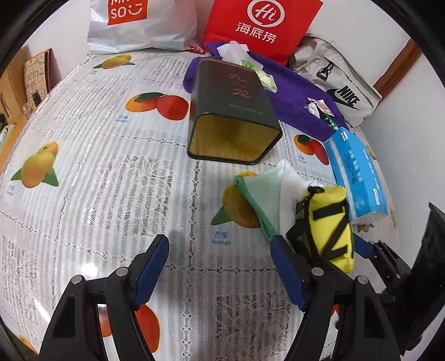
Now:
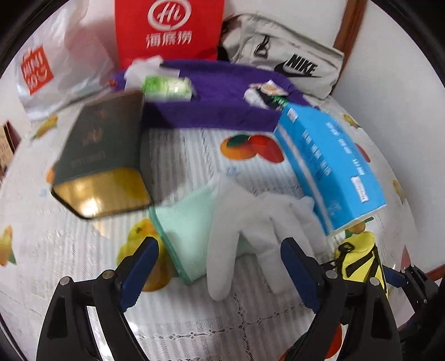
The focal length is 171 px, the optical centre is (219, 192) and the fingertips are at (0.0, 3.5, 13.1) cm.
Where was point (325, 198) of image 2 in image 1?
[354, 196]
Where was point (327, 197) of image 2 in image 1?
[356, 195]
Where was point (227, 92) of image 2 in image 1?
[293, 97]
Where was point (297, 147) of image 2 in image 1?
[341, 158]
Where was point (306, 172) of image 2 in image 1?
[344, 176]
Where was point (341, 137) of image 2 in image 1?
[370, 162]
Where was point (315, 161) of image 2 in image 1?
[353, 171]
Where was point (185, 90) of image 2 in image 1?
[272, 86]
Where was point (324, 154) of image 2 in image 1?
[360, 168]
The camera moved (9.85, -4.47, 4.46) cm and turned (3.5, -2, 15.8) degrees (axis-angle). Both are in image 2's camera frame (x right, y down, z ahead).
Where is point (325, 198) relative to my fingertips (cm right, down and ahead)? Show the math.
Same point in image 1: (354, 196)
Lens distortion: too large to triangulate
Estimated depth ≈ 14.4 cm
Right of the camera ≈ 10.4 cm
Down from the camera ≈ 0.6 cm
Offset = (right, down, depth) − fingertips = (10.4, 0.6, 14.4) − (0.0, 3.5, 13.1) = (10.4, -2.9, 1.3) cm
Between the fingers? no
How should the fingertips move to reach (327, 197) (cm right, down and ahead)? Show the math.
Same point in image 1: (356, 195)
Lens distortion: too large to triangulate
Estimated depth ≈ 14.1 cm
Right of the camera ≈ 10.3 cm
Down from the camera ≈ 0.4 cm
Offset = (right, down, depth) − fingertips = (10.3, 0.4, 14.1) − (0.0, 3.5, 13.1) = (10.3, -3.1, 1.0) cm
Between the fingers? no
